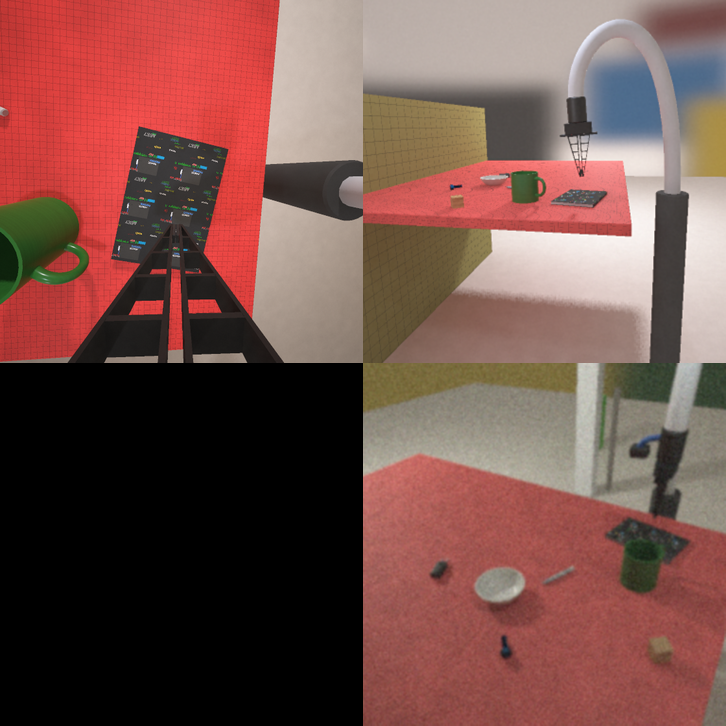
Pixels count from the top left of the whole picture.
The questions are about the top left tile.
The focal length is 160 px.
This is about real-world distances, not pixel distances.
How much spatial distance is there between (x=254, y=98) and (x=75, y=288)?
0.367m

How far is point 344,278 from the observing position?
104.1 cm

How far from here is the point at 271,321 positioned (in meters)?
1.011

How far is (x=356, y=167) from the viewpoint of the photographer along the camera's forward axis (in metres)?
0.226

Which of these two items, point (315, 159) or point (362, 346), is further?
point (362, 346)

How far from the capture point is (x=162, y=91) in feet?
0.692

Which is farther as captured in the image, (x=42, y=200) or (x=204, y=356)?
(x=204, y=356)

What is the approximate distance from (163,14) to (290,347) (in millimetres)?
1729

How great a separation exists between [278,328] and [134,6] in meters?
1.593

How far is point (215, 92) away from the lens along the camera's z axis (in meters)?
0.218

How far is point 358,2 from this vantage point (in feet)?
2.971

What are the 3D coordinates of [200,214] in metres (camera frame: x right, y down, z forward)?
(0.026, 0.047, 0.220)

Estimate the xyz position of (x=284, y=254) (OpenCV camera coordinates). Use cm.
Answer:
(64.7, 46.0, 98.4)

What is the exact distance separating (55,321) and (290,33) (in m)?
1.452

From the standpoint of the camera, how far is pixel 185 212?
0.217 meters

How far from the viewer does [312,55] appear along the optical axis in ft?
2.962
